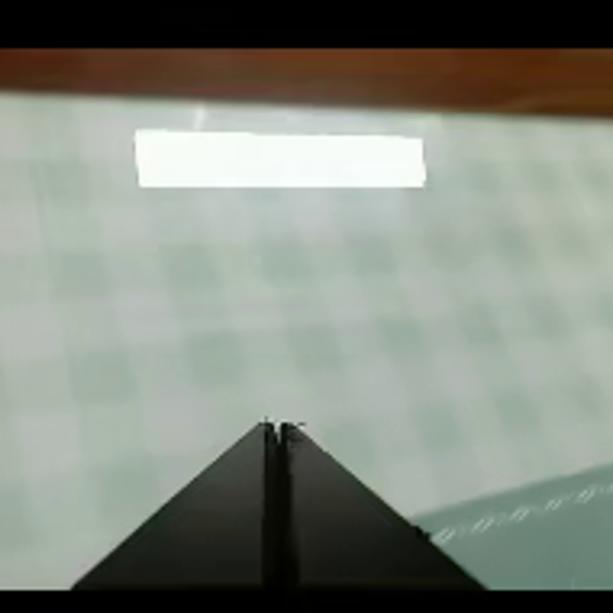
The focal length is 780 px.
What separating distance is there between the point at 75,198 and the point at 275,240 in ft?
0.48

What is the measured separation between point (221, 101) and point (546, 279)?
0.32m

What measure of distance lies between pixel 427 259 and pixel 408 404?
0.448 ft

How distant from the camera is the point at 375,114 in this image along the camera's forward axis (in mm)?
681

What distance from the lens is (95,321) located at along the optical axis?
1.633ft

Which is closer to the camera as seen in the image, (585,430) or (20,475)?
(20,475)

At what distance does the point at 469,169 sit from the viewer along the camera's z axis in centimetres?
69.7

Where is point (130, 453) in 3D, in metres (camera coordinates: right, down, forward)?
(-0.107, 0.089, 0.465)

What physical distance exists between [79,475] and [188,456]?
68mm

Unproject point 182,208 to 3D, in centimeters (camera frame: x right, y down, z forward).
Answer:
(-9.0, -7.1, 56.0)

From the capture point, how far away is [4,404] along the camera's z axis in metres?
0.45

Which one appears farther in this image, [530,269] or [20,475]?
[530,269]

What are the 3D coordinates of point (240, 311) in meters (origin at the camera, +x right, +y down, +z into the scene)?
(-0.047, 0.003, 0.545)

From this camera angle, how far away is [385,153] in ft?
2.18

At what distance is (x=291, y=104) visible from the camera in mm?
646

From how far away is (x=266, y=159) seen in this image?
2.001 ft

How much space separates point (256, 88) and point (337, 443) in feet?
0.99

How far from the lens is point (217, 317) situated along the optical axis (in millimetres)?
536

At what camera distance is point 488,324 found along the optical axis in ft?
2.08

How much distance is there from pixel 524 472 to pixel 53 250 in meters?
0.37

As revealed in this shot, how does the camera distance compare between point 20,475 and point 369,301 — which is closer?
point 20,475
